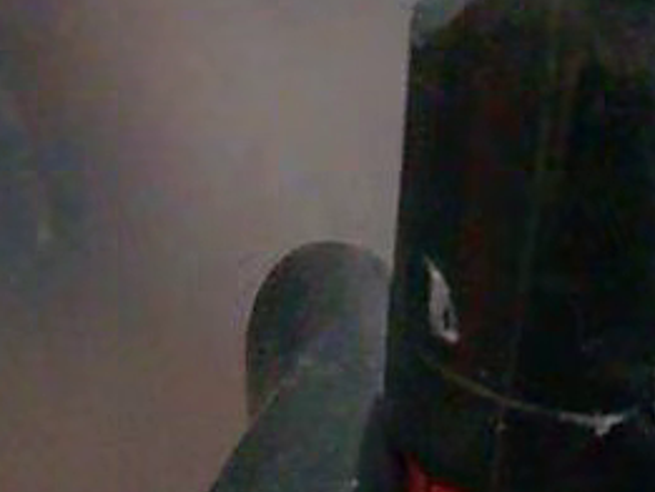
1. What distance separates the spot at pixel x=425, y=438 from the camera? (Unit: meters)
around 0.067 m
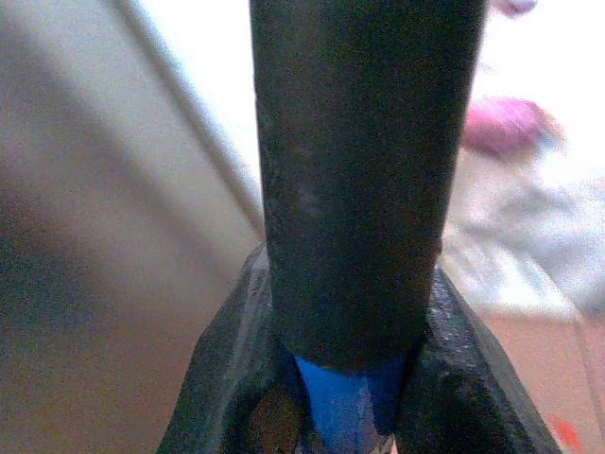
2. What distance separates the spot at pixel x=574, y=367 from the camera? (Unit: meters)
around 0.787 m
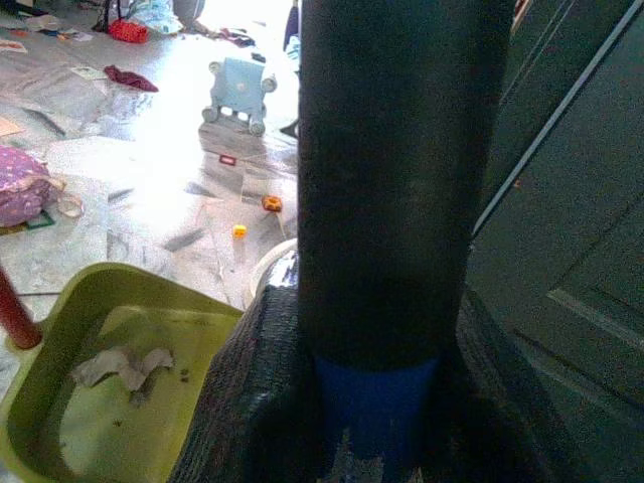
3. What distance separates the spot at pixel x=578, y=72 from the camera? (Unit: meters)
around 0.417 m
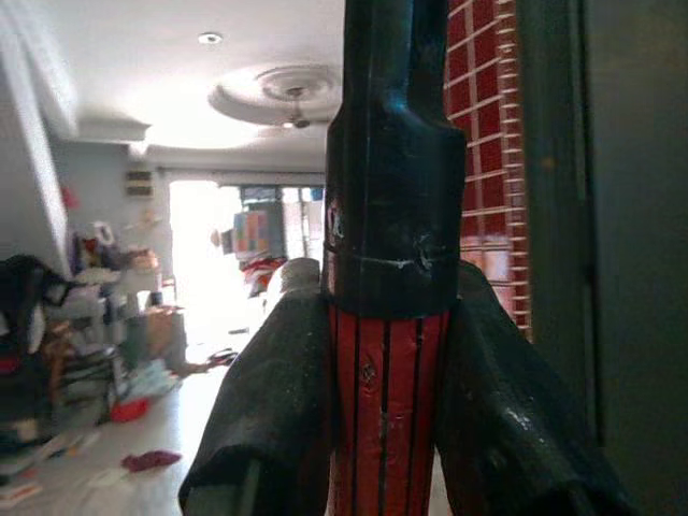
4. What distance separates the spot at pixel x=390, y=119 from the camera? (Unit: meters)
around 0.062 m
